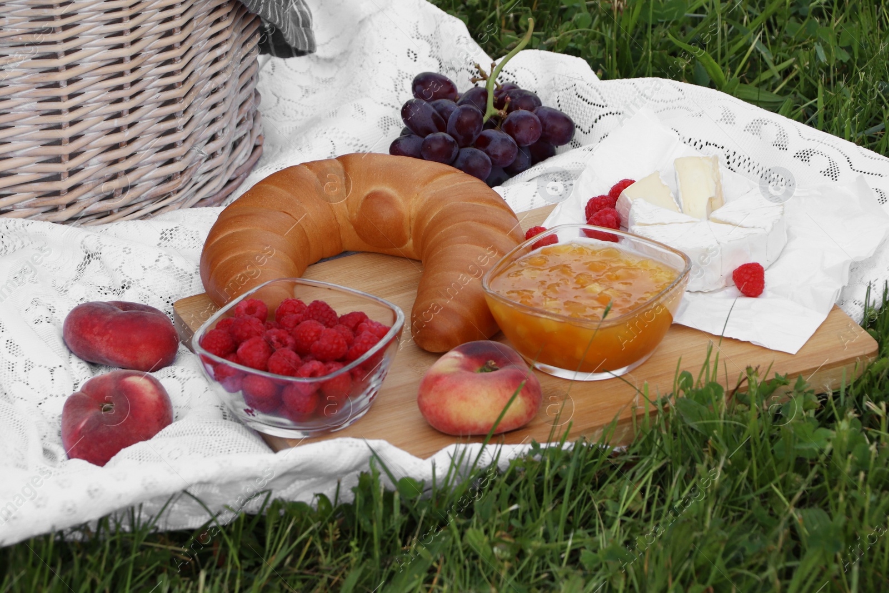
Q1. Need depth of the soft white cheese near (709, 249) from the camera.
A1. 0.769 metres

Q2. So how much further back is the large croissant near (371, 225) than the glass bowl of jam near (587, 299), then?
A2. 0.114 metres

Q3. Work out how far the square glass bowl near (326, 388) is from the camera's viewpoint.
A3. 0.666 metres

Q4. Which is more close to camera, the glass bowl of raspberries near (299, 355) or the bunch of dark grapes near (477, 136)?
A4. the glass bowl of raspberries

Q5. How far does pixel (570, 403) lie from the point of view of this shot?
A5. 0.709 metres

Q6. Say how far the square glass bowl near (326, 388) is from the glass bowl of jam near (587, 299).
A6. 0.154 metres

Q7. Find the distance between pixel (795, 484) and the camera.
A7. 0.637 metres

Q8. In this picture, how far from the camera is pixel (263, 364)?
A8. 0.675 metres

